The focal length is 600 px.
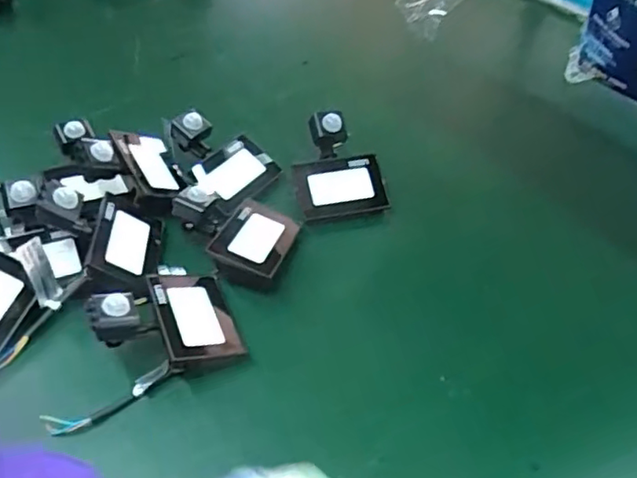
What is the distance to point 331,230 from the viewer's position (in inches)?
28.20

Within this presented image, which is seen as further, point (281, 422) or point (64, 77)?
point (64, 77)

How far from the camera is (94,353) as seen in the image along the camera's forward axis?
58.9 cm

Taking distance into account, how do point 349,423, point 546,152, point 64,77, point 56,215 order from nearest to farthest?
point 56,215 < point 349,423 < point 546,152 < point 64,77

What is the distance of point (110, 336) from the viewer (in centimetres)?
53.1

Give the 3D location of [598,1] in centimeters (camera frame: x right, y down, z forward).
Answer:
(19.6, -16.6, 42.3)

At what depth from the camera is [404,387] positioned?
0.67 meters

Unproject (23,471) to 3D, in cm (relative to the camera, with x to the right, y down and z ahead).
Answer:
(-15.2, 12.0, 31.2)

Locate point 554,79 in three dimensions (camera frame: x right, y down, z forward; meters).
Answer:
(0.393, -0.264, 1.005)

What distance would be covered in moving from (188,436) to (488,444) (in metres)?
0.33

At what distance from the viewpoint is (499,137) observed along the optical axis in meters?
1.00

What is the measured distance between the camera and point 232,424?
0.61 meters

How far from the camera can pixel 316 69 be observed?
0.98 metres

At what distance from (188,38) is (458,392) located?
0.72 m

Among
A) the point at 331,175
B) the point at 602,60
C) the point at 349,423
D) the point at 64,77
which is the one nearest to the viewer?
the point at 602,60

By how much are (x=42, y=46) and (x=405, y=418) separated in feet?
3.35

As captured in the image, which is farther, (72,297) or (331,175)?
(331,175)

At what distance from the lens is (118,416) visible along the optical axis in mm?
547

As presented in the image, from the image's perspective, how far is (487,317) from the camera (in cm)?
70.1

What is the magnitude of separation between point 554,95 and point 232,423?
0.73 meters

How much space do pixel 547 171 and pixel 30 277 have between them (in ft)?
2.40

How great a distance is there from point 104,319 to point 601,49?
45.6 centimetres

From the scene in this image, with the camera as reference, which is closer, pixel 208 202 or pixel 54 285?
pixel 54 285
